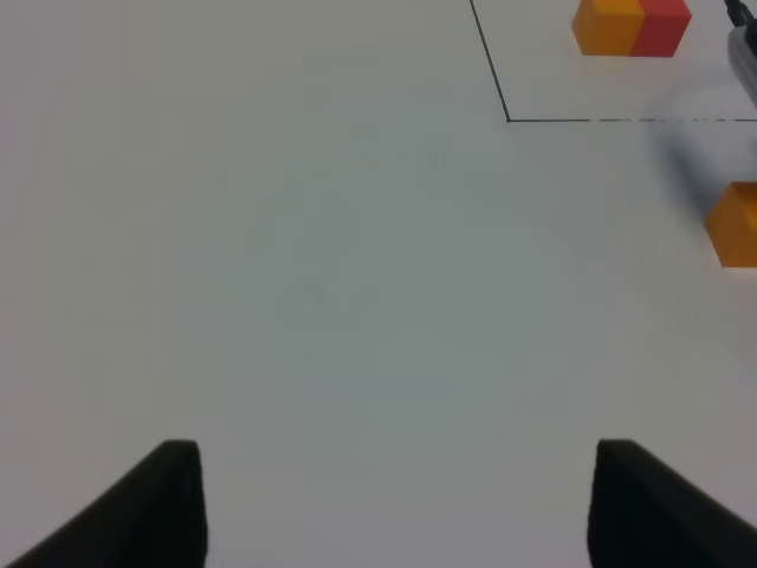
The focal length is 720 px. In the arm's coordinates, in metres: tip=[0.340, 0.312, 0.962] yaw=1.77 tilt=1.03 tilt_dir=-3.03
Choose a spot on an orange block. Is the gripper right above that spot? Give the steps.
Orange block: pixel (606, 24)
Spot straight below the gripper: below the picture
Error right in the picture ≈ 0.171 m
Error up in the picture ≈ 0.375 m
Picture right, in the arm's axes = (cos(yaw), sin(yaw)) = (cos(1.77), sin(1.77)) = (-0.198, 0.980)
Picture up, in the arm's axes = (-sin(yaw), cos(yaw)) = (-0.980, -0.198)
Move = error right × picture right + error up × picture up = 0.171 × (-0.198, 0.980) + 0.375 × (-0.980, -0.198) = (-0.401, 0.093) m
Goal = tip + move = (0.340, 0.312) + (-0.401, 0.093) = (-0.061, 0.405) m
Length of the move = √((-0.401)² + 0.093²) = 0.412 m
Lined up (within 0.02 m)? 0.412 ≥ 0.02, so no
